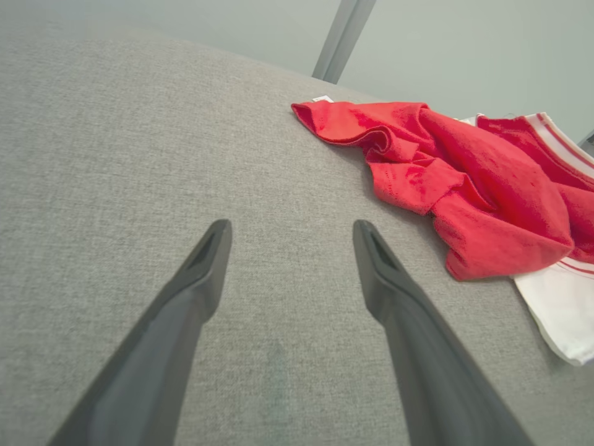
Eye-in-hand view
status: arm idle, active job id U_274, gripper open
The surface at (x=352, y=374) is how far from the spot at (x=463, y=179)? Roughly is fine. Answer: 182 millimetres
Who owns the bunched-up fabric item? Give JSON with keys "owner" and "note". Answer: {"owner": null, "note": "can't tell ownership from the photo"}
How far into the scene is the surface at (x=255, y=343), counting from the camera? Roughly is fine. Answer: 147 millimetres
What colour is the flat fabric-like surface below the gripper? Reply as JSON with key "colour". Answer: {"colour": "grey"}
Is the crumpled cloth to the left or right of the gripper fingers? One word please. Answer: Right
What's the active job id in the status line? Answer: The active job id is U_274.
